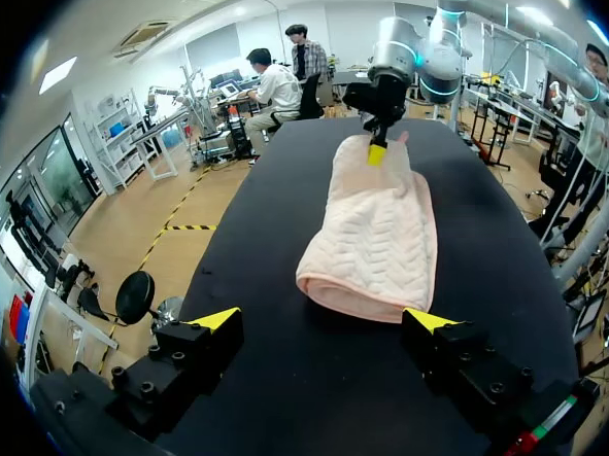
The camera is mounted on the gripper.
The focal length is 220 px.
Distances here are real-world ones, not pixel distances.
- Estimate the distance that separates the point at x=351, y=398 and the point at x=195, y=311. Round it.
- 27 cm
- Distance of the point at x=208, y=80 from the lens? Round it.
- 248 cm
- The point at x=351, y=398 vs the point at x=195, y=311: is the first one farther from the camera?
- no
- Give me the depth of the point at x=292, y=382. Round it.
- 22 cm
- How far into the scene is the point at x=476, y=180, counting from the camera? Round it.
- 42 cm
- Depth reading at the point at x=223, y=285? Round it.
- 34 cm
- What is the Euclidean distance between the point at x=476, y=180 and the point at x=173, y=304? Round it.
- 164 cm
